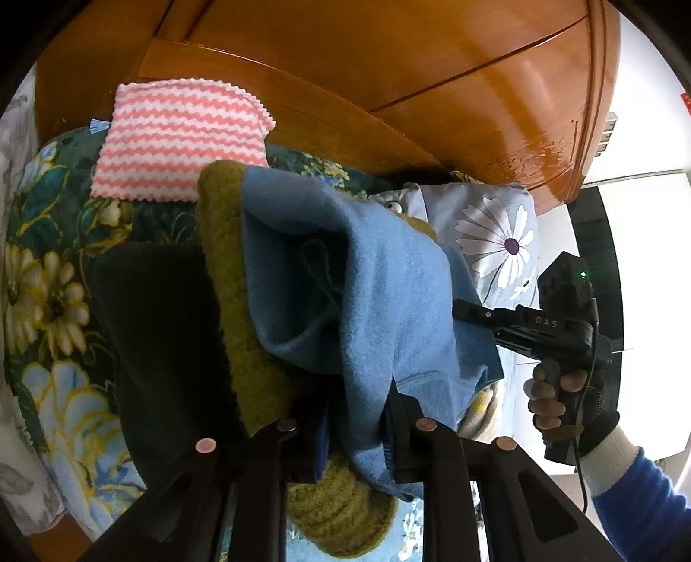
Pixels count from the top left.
1. For this image, determine the depth of the surface at (422, 153).
456 mm.
2. For this image, determine the depth of the surface at (150, 196).
193 mm.
3. For this image, determine the depth of the surface at (563, 231).
1265 mm.
4. For this image, determine the depth of the surface at (318, 146).
384 mm.
5. For this image, determine the depth of the surface at (205, 105).
196 mm.
6. For this image, determine the depth of the surface at (143, 205).
192 mm.
7. Could you tell me how far apart the surface at (422, 153) and the surface at (143, 205) really are?
482 mm.
